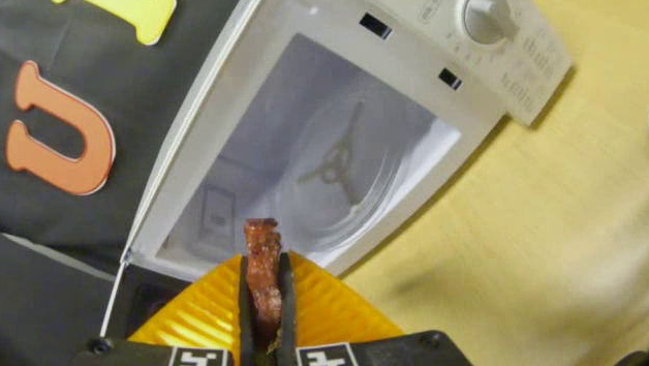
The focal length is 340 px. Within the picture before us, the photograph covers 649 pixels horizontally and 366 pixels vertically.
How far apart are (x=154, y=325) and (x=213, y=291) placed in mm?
29

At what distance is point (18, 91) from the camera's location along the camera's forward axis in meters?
0.43

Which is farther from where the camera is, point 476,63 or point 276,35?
point 476,63

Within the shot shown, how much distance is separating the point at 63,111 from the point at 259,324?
0.67m

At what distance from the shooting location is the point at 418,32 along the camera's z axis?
17.9 centimetres

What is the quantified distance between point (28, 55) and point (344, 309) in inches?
29.31

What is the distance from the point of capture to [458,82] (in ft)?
0.75

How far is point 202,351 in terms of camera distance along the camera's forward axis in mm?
68

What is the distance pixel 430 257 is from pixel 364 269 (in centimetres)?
10.5

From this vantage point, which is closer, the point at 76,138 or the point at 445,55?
the point at 445,55

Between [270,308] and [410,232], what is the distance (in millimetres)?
284

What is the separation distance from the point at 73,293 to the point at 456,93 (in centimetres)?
87.7

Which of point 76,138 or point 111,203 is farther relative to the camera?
point 111,203

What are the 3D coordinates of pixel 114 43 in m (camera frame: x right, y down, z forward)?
(-0.393, -0.291, 0.472)

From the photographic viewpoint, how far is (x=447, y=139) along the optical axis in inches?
11.50

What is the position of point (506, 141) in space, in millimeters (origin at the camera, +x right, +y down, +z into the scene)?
(184, -36, 288)

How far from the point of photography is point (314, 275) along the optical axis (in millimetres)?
124

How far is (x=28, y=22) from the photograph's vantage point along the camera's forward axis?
381 mm

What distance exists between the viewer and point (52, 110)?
48.4 centimetres

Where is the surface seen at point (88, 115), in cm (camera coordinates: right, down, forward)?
(-46.5, -13.7, 51.3)

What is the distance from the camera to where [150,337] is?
0.247 ft

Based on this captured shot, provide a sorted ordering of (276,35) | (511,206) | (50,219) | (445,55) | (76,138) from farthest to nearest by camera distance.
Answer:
1. (50,219)
2. (76,138)
3. (511,206)
4. (445,55)
5. (276,35)

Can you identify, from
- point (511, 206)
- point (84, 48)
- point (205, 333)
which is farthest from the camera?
point (84, 48)
